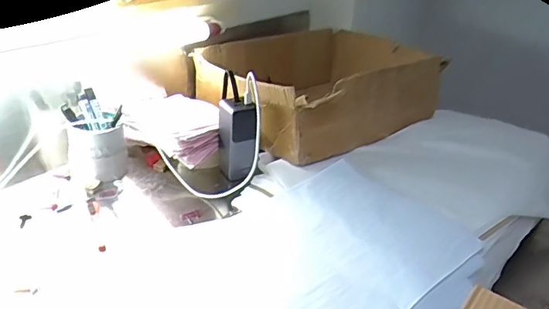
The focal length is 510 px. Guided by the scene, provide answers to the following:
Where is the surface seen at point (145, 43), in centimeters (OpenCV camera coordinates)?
(-26.2, -22.6, 103.1)

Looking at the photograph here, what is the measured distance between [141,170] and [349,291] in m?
0.430

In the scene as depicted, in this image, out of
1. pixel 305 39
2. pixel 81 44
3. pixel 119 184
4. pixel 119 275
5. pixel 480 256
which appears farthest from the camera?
pixel 305 39

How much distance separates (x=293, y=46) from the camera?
4.013ft

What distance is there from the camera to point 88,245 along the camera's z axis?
0.681 meters

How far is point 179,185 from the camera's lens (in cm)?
82.5

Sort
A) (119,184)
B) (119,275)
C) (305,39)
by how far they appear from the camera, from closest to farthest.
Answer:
(119,275) < (119,184) < (305,39)

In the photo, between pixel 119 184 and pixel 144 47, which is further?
pixel 144 47

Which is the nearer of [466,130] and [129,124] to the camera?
[129,124]

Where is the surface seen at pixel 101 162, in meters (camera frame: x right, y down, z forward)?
(-0.277, 0.013, 0.811)

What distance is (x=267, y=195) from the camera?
791 mm

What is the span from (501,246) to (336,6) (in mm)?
765

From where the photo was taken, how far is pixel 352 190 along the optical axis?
0.785 metres

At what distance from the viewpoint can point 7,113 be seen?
88.5 cm

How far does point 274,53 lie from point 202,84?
262 millimetres

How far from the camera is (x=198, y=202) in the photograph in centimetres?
80.5

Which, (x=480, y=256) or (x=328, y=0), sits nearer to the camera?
(x=480, y=256)

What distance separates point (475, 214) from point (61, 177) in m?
0.809

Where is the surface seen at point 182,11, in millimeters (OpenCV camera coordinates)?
(-183, -282, 1001)

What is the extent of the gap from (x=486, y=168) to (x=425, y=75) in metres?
0.229

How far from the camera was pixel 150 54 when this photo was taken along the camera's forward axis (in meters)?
1.037

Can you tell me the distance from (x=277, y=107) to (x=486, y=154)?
1.587 feet

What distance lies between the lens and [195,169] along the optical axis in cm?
89.2
